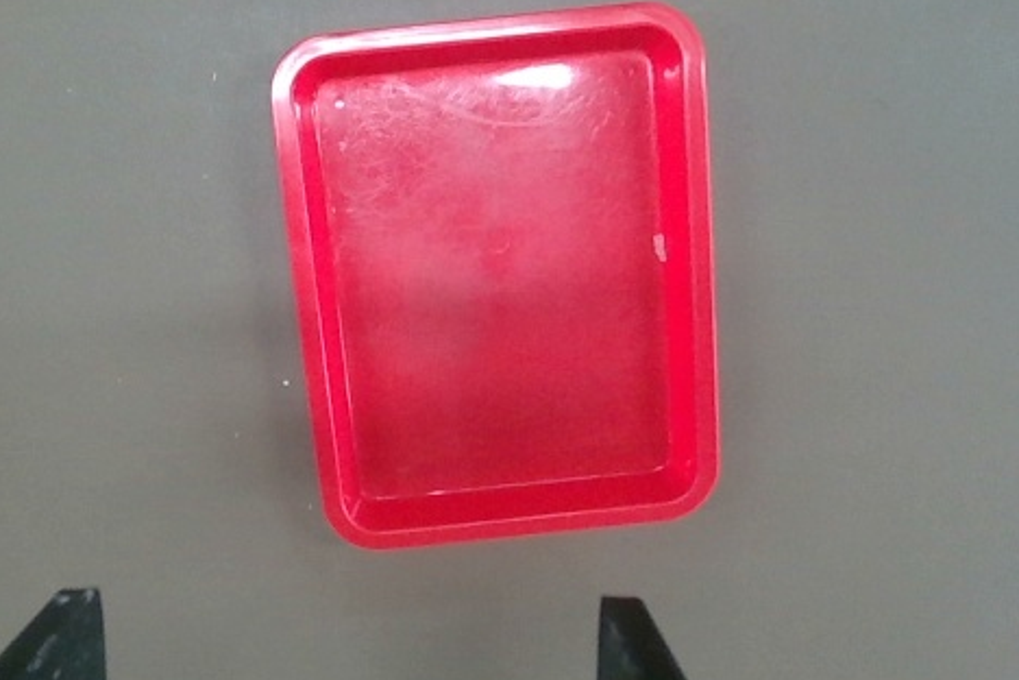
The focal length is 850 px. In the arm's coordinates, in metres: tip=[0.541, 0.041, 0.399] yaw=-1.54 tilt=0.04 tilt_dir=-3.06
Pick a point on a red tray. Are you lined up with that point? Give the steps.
Red tray: at (499, 177)
Spot straight below the gripper: (391, 302)
Offset right in the image ≈ 0.073 m
Offset up in the image ≈ 0.082 m
Image right, in the arm's axes = (cos(yaw), sin(yaw)) = (cos(-1.54), sin(-1.54)) = (0.031, -1.000)
Image up, in the arm's axes = (-sin(yaw), cos(yaw)) = (1.000, 0.031)
Move = offset right × image right + offset up × image up = 0.073 × (0.031, -1.000) + 0.082 × (1.000, 0.031) = (0.084, -0.070) m
Goal = tip + move = (0.541, 0.041) + (0.084, -0.070) = (0.625, -0.029) m
Length of the move = √(0.084² + (-0.070)²) = 0.109 m
Lined up (within 0.02 m)? 0.109 ≥ 0.02, so no
